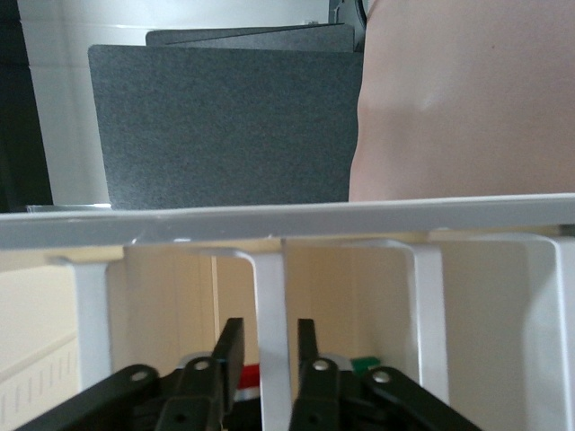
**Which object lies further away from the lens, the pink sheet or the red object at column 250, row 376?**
the pink sheet

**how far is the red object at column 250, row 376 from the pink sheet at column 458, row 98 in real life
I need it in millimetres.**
roughly 255 mm

